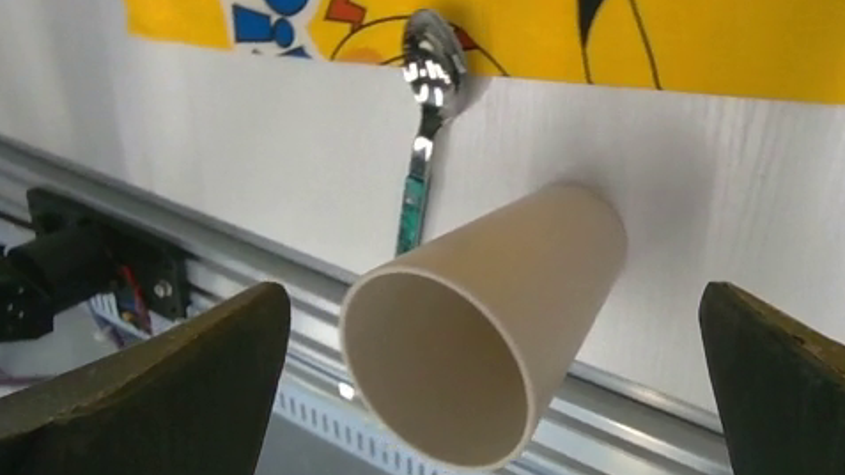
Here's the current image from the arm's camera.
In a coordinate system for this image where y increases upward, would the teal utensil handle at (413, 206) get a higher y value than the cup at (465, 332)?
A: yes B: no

A

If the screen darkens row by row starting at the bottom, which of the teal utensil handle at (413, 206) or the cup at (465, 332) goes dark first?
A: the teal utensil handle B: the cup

B

